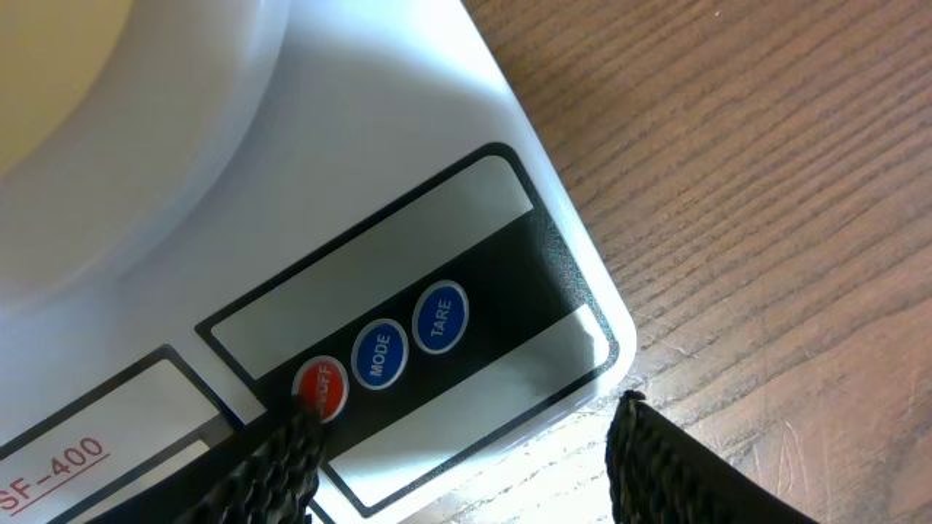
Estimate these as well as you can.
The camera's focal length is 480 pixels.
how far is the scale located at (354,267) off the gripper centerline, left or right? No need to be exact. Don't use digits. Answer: two centimetres left
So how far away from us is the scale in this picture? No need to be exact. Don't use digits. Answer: nine centimetres
